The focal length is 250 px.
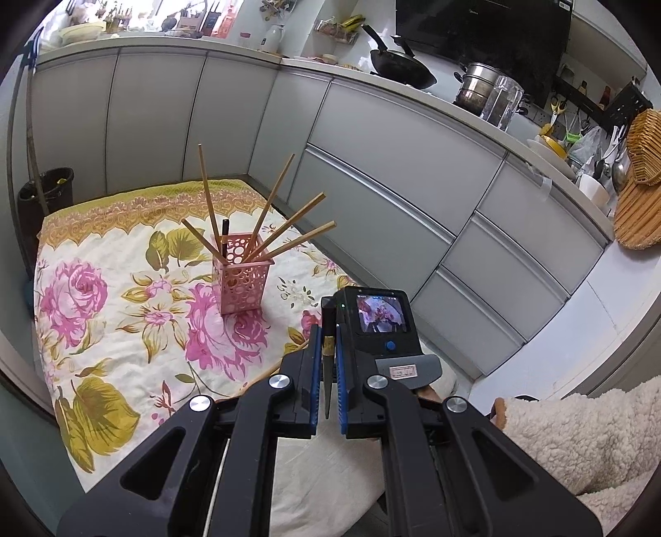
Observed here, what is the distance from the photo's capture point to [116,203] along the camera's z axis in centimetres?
41.9

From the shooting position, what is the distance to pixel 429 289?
2.810ft

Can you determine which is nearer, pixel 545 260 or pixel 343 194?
pixel 545 260

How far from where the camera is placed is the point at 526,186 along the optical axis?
1.787 feet

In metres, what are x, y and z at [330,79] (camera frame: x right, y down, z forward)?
(-0.002, -0.787, 0.841)

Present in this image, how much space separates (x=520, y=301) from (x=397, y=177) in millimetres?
588

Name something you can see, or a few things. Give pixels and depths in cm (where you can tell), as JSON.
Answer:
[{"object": "floral cloth", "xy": [103, 314]}, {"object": "pink holder", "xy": [242, 283], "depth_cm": 34.3}, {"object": "dark chopstick", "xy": [327, 351]}]

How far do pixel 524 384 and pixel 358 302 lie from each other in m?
0.66

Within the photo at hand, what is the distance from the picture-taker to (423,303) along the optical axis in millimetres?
887

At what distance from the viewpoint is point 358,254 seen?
1.02 metres

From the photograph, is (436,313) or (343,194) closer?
(436,313)

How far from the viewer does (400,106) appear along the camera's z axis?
716mm

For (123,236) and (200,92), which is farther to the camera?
(200,92)

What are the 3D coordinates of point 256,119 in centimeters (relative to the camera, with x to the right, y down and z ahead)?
(-39.0, -79.2, 113.7)

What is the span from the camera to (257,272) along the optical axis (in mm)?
345

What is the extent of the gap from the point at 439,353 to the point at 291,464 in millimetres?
843

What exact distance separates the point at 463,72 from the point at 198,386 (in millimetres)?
1602

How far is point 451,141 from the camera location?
25.73 inches
